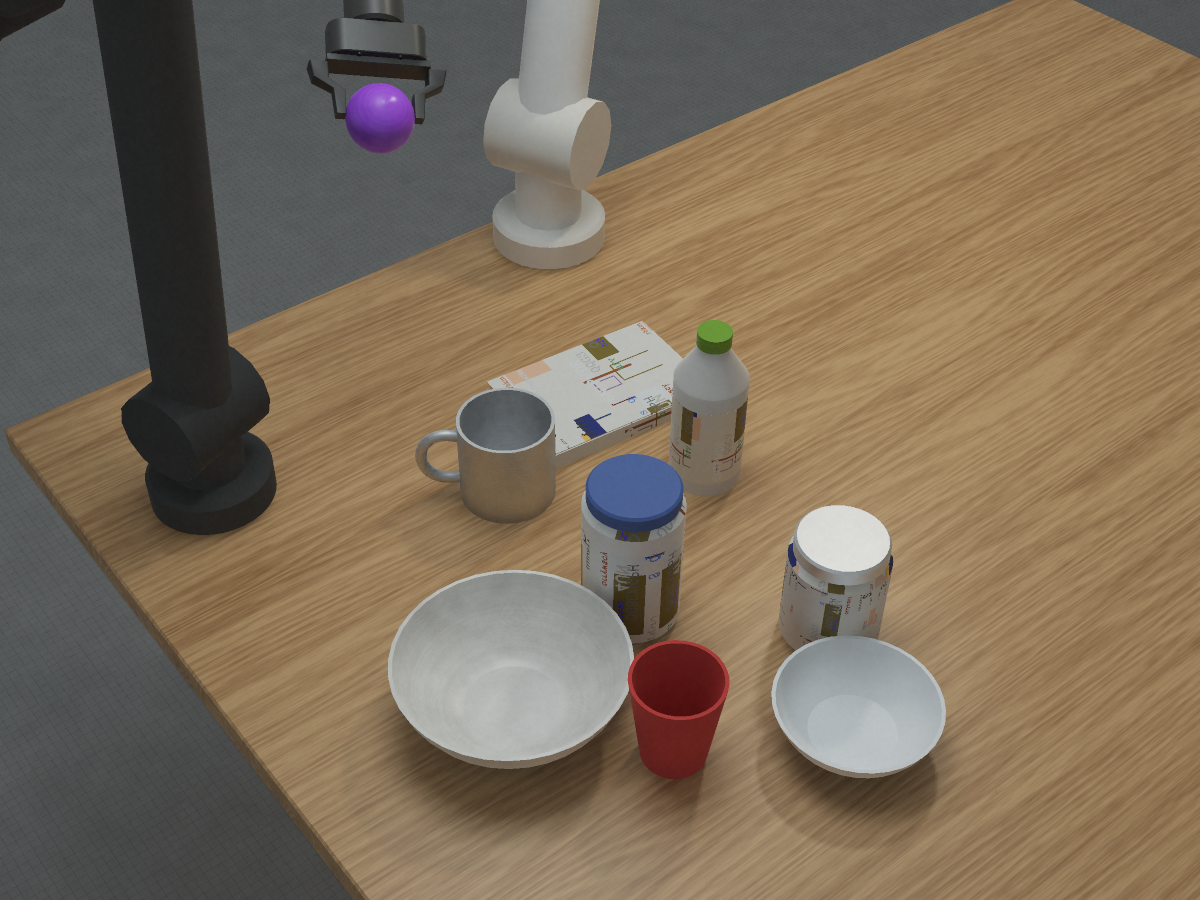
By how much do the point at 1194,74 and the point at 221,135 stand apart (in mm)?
1853

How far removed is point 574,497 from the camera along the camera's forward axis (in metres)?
1.37

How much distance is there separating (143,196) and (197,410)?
0.687 ft

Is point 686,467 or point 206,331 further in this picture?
point 686,467

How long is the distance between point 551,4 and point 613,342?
12.85 inches

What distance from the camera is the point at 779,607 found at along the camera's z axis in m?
1.28

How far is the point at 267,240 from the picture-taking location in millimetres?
2779

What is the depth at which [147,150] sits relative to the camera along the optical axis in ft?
3.54

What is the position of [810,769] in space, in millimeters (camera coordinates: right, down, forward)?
(157, 238, 1157)

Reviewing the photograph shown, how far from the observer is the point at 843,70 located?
325.8 centimetres

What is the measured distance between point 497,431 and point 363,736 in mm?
322

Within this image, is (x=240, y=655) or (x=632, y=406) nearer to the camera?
(x=240, y=655)

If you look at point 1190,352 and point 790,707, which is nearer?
point 790,707

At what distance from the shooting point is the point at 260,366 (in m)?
1.50

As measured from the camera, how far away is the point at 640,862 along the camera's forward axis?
1.10 meters

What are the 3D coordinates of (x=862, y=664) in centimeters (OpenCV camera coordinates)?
(20.4, 16.6, 120.5)

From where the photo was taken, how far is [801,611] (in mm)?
1203
